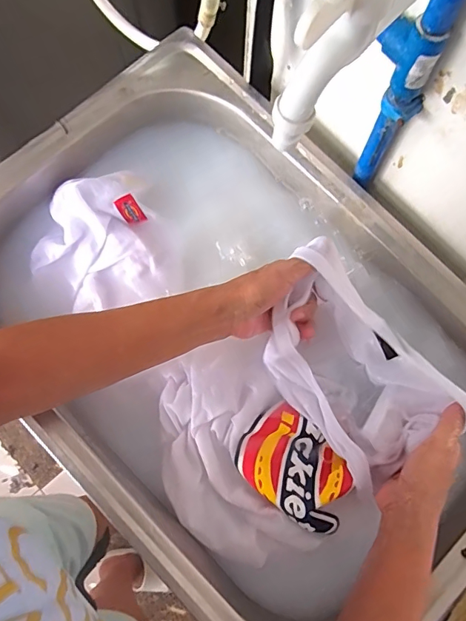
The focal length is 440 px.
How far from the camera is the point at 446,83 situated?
1.151 feet

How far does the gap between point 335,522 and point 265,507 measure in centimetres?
7.5

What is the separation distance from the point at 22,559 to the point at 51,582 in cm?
2.3

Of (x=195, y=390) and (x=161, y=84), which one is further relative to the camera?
(x=161, y=84)

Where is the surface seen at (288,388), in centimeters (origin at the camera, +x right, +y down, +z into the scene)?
(5.9, 8.3, 45.4)

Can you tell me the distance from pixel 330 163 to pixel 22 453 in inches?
43.60

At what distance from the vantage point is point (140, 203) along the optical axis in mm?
498

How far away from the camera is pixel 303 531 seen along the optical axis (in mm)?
414

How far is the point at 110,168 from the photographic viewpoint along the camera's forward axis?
0.520m

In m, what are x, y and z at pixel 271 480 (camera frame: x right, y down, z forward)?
(0.039, 0.170, 0.425)

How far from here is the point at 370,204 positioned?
0.467m

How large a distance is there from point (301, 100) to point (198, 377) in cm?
29.1

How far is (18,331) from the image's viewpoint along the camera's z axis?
1.194ft

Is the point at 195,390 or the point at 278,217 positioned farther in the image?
the point at 278,217

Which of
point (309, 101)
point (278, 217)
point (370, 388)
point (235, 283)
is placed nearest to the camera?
point (309, 101)

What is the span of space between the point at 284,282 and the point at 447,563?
11.57 inches

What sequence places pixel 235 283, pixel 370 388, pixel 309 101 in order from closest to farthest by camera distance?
pixel 309 101, pixel 235 283, pixel 370 388

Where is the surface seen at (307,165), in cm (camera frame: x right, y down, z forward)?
(8.0, -15.3, 48.5)

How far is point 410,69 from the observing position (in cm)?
33.8

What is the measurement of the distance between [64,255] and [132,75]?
20.8cm

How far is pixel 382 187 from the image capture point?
49.3cm

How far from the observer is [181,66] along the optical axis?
52.2cm

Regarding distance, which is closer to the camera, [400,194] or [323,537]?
[323,537]
